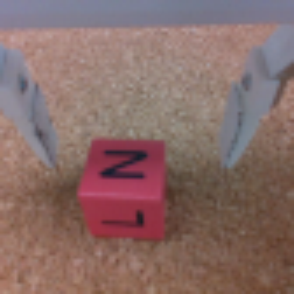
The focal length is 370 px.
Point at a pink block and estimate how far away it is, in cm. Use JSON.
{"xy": [124, 190], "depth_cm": 14.3}
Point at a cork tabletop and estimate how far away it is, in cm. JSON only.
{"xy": [159, 54], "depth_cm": 26.9}
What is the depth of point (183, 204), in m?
0.182
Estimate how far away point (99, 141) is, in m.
0.161
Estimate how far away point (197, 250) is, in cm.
16.6
